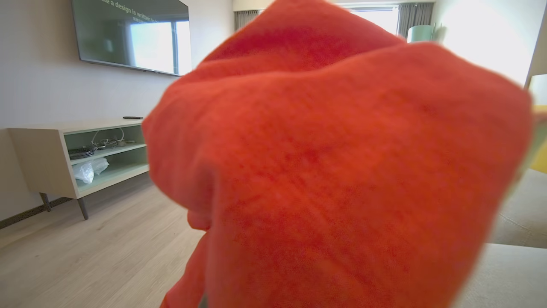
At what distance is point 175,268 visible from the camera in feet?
2.687

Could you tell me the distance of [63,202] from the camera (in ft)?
4.291

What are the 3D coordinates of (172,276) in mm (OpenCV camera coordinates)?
(-381, 457, 783)

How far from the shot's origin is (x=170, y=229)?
1.060 metres

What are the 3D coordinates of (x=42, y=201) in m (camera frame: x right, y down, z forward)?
(-1.375, 0.278, 1.196)

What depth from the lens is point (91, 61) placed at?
1.258 meters

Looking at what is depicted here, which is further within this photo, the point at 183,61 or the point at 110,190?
the point at 183,61

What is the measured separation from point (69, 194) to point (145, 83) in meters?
1.035

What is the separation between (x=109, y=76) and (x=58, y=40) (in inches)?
13.07

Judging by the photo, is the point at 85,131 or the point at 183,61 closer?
the point at 85,131

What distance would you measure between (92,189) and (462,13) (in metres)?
3.342

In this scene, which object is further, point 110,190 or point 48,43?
point 110,190

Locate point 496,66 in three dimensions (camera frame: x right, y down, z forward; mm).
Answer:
(1670, -662, 1501)

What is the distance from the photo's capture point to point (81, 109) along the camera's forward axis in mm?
1281

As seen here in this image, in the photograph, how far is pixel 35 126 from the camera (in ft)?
3.373

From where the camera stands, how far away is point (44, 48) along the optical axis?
106.7 cm

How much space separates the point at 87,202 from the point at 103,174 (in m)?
0.243

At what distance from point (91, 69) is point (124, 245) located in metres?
1.143

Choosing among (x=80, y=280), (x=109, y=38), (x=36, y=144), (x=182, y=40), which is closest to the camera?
(x=80, y=280)

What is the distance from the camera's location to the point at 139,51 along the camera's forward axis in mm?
1569

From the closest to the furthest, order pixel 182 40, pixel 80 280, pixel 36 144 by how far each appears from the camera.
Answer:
1. pixel 80 280
2. pixel 36 144
3. pixel 182 40

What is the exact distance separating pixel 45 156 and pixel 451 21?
355.7 cm

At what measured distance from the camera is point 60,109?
1173 millimetres
